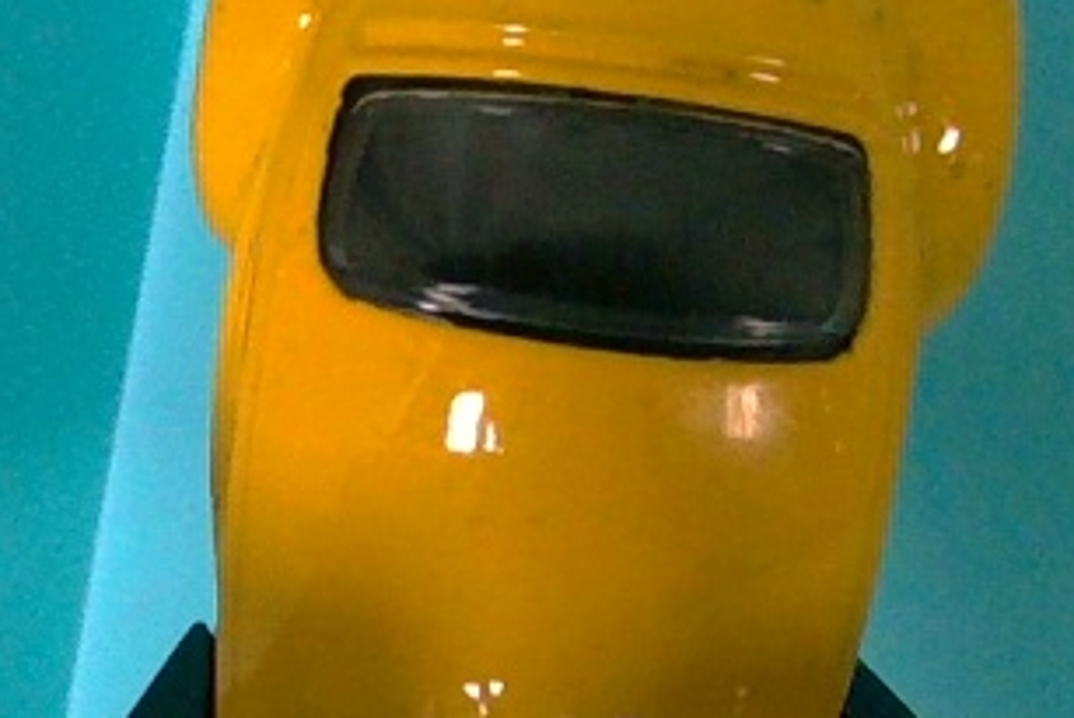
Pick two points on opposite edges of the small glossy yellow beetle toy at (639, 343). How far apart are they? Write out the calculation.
Real size ~ 3.6 cm
Edges: (222, 343), (918, 343)
Size in pixels = 918 - 222 = 696 px
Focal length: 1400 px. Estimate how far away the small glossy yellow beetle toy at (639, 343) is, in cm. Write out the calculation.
Distance = focal length * real size / size in pixels = 1400 * 3.6 / 696 = 7.2 cm
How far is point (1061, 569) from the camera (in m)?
0.171
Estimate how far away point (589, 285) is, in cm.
6.9
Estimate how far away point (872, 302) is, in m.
0.070
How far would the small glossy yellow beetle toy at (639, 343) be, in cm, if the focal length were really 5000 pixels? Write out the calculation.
Distance = focal length * real size / size in pixels = 5000 * 3.6 / 696 = 25.9 cm
